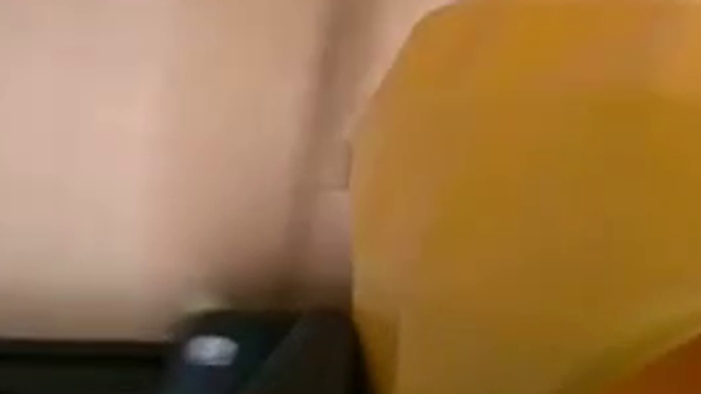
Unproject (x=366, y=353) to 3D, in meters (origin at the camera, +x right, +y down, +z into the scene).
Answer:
(0.002, 0.017, 0.097)

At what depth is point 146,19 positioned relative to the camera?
207mm

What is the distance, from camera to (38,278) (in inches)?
9.05

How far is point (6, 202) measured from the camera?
217 mm

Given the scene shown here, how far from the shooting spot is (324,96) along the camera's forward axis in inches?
9.07

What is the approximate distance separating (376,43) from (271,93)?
31mm

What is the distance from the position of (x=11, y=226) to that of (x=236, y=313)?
6.5cm

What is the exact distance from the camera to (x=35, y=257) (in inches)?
8.93

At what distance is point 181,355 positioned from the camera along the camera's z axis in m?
0.228

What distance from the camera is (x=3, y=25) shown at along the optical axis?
0.198 meters

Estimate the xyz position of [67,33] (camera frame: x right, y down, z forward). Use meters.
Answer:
(-0.068, -0.040, 0.203)

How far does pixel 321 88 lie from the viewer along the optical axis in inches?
9.03

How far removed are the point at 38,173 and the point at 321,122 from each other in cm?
7.6

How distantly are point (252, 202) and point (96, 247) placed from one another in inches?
1.74

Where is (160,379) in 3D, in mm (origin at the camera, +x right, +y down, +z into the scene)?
(-53, 51, 237)

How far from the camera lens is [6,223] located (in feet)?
0.722
